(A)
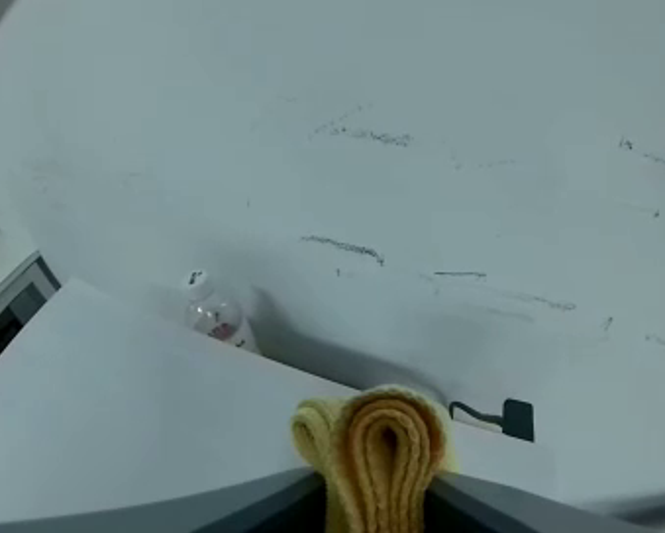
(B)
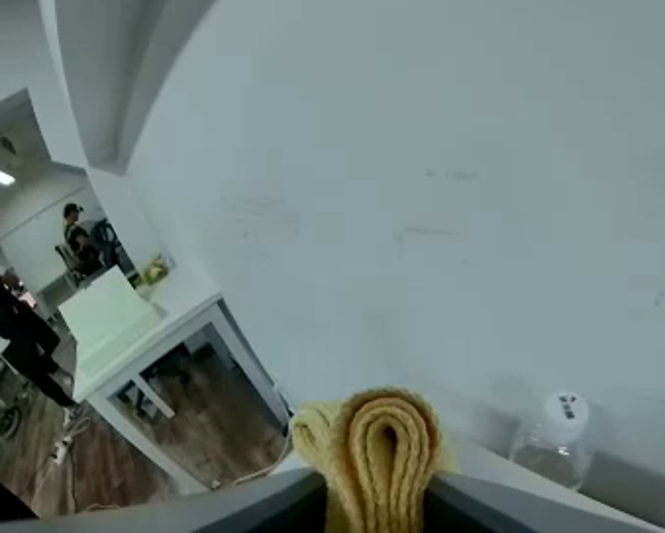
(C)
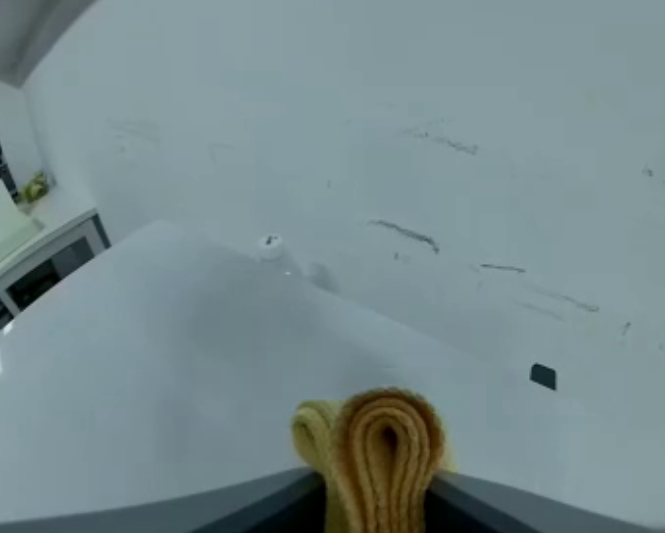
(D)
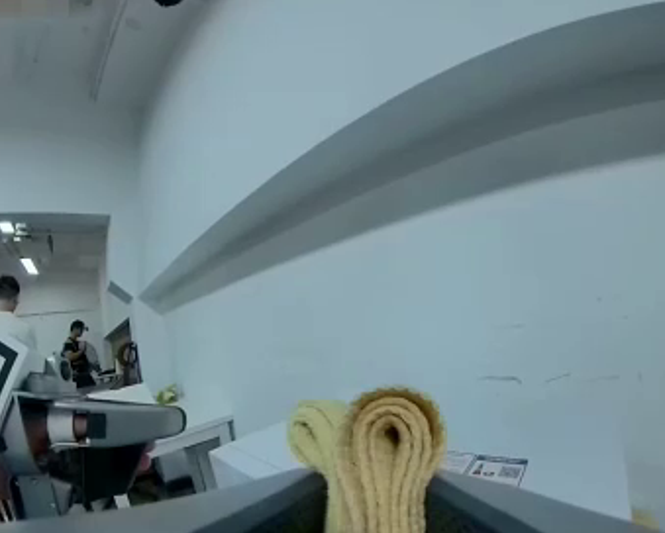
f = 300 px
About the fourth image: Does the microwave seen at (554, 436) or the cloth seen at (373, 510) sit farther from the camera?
The microwave is farther.
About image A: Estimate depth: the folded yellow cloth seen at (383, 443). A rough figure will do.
The folded yellow cloth seen at (383, 443) sits about 75 mm away.
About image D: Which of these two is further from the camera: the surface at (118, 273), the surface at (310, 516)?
The surface at (118, 273) is more distant.
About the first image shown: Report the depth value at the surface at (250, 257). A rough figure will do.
333 mm or so.
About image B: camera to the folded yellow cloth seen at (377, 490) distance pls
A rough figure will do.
69 mm, roughly.
